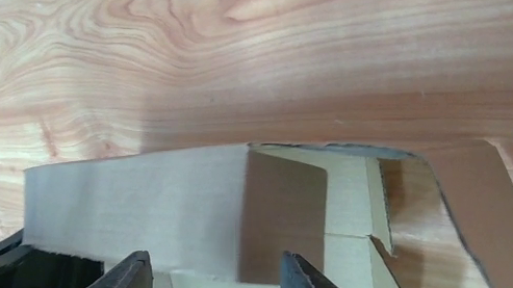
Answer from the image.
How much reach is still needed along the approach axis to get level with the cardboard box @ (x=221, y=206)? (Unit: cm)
1.9

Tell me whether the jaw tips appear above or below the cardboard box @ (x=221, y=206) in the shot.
below

